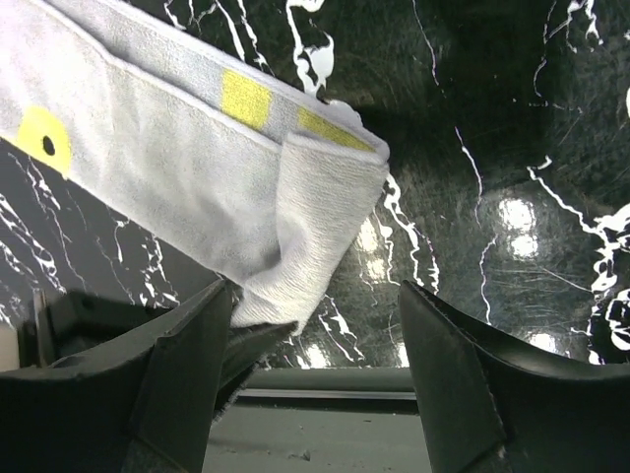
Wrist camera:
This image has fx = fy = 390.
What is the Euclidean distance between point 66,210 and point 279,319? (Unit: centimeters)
Roughly 22.5 cm.
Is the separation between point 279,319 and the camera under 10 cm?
No
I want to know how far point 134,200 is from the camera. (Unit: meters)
About 0.283 m.
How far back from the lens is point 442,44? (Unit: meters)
Estimated at 0.173 m.
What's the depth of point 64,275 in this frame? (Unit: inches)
14.4 in or so.
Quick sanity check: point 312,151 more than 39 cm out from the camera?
No
